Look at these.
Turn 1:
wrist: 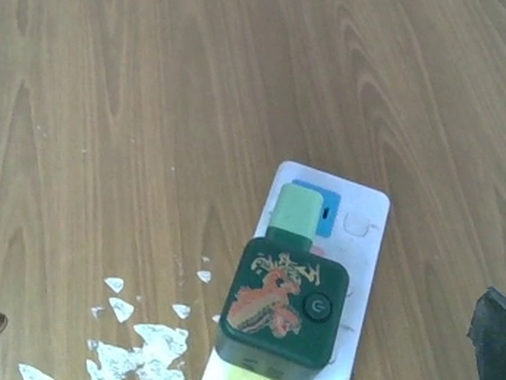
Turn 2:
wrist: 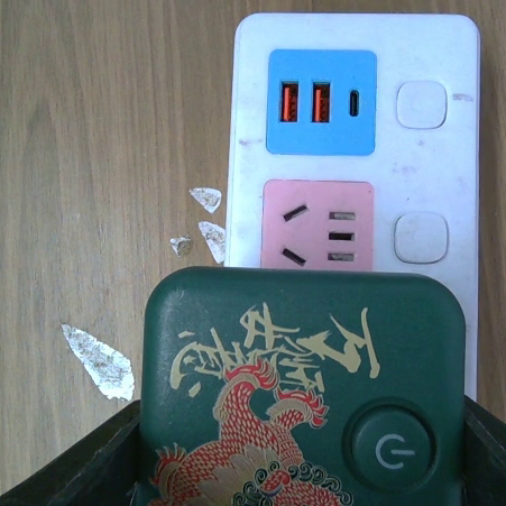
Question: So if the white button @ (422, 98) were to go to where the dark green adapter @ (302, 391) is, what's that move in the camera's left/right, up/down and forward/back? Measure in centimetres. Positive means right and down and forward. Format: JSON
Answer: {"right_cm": -3.8, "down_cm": 7.4, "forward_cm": -6.2}

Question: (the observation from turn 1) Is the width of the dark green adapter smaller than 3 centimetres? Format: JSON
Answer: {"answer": false}

